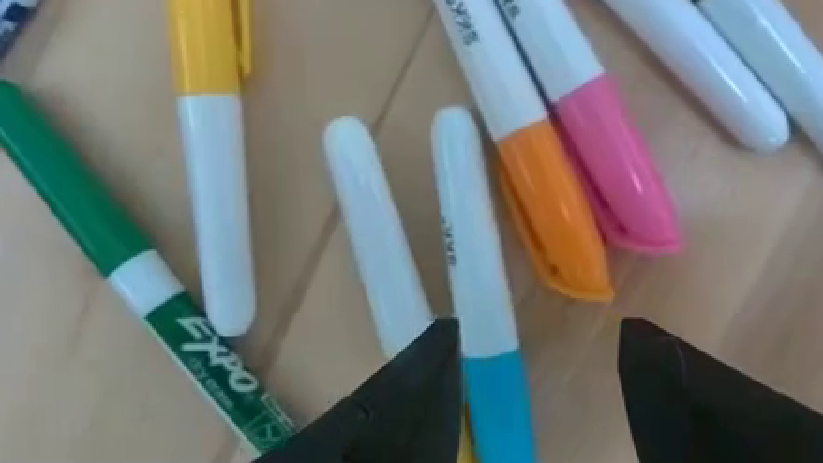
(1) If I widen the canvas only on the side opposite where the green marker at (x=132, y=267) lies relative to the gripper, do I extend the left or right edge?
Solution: Right.
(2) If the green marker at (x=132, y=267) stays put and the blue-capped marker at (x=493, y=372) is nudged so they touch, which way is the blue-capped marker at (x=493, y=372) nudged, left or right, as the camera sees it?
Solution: Left.
